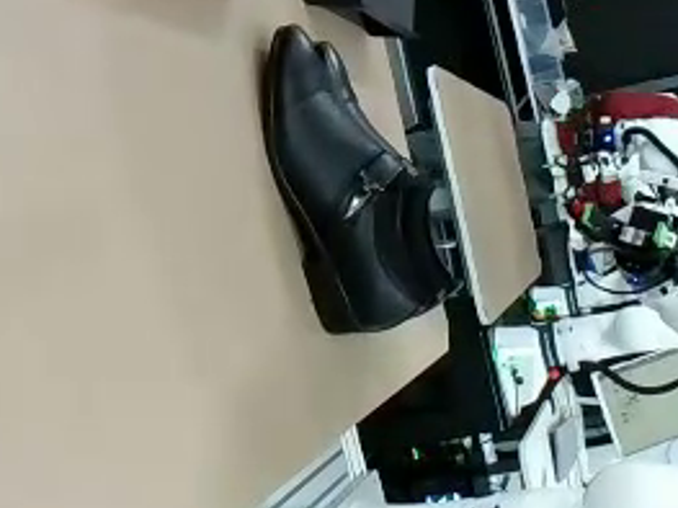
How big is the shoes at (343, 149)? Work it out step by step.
Real size ≈ 26.5 cm
Endpoints: (305, 30), (398, 322)
Size in the image = √((398 − 305)² + (322 − 30)²) = 306 px
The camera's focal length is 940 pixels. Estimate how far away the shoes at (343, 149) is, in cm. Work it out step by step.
Depth = focal length × real size / size in the image = 940 × 26.5 / 306 = 81.4 cm
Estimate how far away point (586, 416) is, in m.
3.421
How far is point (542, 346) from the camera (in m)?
2.303
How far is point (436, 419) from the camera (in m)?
2.198
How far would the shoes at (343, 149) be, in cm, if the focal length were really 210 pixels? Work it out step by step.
Depth = focal length × real size / size in the image = 210 × 26.5 / 306 = 18.2 cm
